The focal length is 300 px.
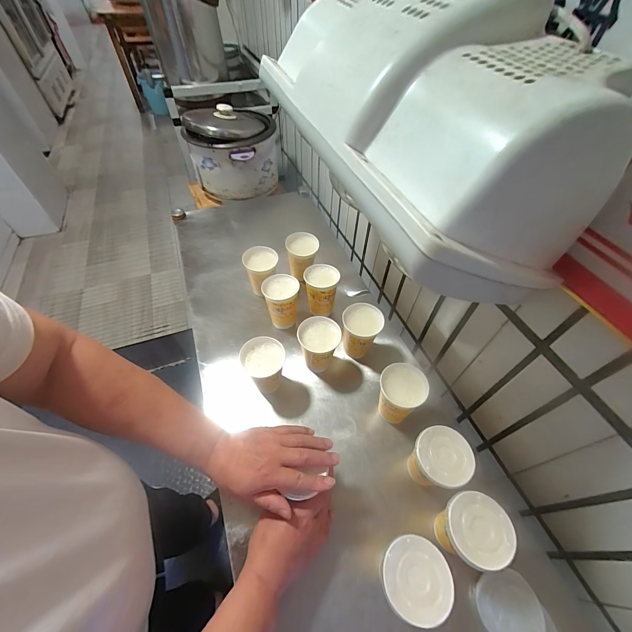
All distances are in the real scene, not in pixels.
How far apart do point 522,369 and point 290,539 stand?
15.55 inches

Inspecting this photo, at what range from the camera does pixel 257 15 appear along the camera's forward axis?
1.14 meters

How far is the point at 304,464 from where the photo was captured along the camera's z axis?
38.2cm

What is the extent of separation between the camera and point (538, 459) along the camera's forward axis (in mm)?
458

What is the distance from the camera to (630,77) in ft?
0.73

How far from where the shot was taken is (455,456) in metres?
0.41

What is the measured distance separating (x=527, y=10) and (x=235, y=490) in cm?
56.4

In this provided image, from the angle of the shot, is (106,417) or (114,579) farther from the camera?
(106,417)

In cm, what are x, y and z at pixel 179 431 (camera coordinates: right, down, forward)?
(-16.7, 14.2, 36.8)

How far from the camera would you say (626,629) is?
1.296ft

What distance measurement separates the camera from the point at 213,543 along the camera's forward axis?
1.02 m

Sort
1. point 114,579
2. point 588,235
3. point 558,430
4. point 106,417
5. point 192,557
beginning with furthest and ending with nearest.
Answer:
point 192,557 → point 558,430 → point 106,417 → point 588,235 → point 114,579

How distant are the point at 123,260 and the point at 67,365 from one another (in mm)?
1468

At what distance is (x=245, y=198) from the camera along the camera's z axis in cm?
100.4

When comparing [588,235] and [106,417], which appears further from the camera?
[106,417]

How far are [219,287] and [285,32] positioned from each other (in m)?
0.94

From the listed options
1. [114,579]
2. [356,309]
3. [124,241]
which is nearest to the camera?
[114,579]

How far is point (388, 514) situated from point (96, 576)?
380mm

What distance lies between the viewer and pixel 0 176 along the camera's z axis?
54.66 inches

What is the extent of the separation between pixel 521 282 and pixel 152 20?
1.38 meters

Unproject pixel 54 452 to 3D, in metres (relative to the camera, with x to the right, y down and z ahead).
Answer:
(-0.223, 0.117, 0.256)

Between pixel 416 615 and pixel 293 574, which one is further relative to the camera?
pixel 293 574

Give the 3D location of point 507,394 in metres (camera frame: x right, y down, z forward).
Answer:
(0.308, 0.127, 0.482)
